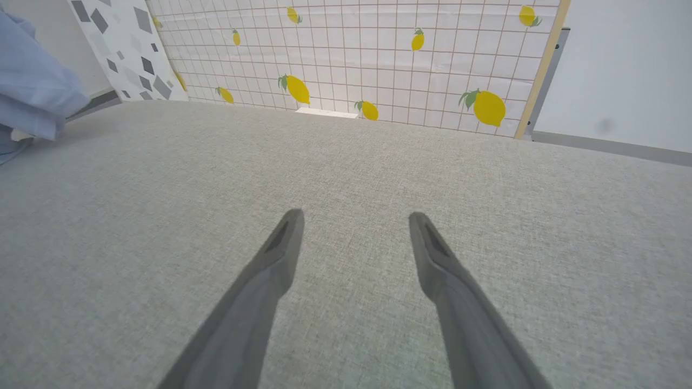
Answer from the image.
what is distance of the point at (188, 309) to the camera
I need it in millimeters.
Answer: 132 millimeters
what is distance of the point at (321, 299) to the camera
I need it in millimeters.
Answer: 132 millimeters
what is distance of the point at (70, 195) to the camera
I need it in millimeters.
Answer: 217 millimeters
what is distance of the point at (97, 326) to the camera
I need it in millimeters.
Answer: 127 millimeters
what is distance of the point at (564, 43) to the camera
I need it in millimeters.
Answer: 668 millimeters
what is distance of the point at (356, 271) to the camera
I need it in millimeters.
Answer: 143 millimeters
